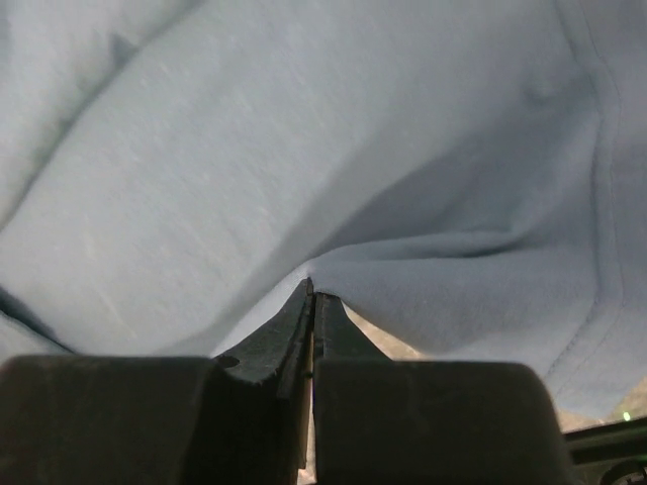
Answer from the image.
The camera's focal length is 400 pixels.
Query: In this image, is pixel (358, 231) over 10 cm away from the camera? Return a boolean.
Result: true
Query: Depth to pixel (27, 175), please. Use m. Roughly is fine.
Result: 0.23
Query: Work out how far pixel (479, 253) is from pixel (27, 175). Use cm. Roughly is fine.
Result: 25
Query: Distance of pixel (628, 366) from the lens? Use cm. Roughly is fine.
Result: 20
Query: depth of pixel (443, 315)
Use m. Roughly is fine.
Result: 0.17
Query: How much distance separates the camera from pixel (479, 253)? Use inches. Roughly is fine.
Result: 7
